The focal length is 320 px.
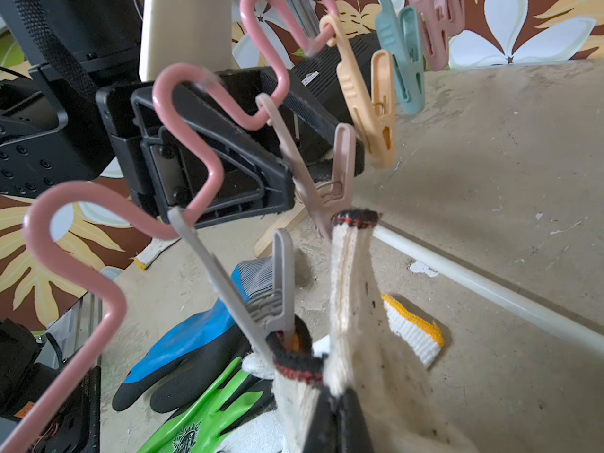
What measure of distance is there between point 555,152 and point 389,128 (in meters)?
0.243

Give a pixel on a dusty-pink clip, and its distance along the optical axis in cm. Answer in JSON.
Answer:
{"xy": [343, 158], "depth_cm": 15.5}

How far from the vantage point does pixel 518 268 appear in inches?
9.75

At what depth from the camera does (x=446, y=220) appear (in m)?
0.321

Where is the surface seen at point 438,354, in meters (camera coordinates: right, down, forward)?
(0.109, 0.095, 0.242)

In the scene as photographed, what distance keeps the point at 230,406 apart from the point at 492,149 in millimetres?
377

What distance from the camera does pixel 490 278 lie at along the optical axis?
25.5 centimetres

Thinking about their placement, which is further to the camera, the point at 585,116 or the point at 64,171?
the point at 585,116

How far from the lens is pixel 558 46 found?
40.2 cm

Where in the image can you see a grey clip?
(276, 293)

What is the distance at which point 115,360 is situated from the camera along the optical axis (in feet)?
1.654

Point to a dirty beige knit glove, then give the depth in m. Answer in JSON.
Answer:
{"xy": [350, 298], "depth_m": 0.108}

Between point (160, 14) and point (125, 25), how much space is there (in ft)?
0.222

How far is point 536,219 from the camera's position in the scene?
26.5 cm

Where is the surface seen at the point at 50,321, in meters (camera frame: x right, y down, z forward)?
(-0.522, 0.186, 0.729)

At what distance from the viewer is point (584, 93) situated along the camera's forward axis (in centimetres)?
32.4

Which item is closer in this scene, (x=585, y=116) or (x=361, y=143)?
(x=361, y=143)

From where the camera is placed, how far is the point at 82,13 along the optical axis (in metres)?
0.194

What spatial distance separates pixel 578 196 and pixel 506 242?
7.2cm
